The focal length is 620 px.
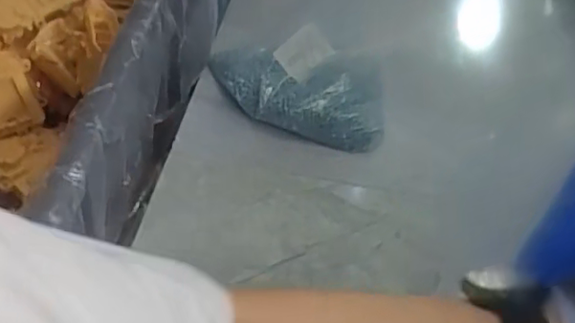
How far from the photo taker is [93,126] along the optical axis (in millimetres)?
377

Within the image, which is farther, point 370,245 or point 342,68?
point 342,68

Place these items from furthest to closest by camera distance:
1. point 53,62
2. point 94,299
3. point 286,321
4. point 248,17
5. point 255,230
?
1. point 248,17
2. point 53,62
3. point 255,230
4. point 286,321
5. point 94,299

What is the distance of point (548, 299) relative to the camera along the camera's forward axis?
339 mm

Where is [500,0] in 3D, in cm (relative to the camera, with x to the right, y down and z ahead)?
(34.6, -26.1, 100.6)

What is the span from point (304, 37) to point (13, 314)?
1.377 ft

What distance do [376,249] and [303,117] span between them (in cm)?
14.5

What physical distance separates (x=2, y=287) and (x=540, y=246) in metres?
0.326

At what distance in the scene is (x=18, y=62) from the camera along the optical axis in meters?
0.502

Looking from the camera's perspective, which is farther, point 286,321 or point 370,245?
point 370,245

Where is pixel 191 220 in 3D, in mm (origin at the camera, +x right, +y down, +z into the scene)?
(-78, 48, 507)

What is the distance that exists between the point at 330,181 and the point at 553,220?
0.220 metres

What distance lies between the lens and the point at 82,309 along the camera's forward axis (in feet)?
0.801

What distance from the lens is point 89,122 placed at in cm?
37.5

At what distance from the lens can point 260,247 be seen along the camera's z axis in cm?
49.6

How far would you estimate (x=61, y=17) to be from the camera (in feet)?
1.897

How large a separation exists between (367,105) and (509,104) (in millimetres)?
214

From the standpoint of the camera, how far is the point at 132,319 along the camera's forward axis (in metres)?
0.259

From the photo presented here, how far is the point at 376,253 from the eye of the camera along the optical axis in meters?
0.516

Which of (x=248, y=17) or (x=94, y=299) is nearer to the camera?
(x=94, y=299)

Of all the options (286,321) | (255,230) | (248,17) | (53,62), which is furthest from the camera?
(248,17)

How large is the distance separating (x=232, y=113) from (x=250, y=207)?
5.12 inches

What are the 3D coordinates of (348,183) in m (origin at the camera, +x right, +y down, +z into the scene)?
(0.057, 0.021, 0.571)
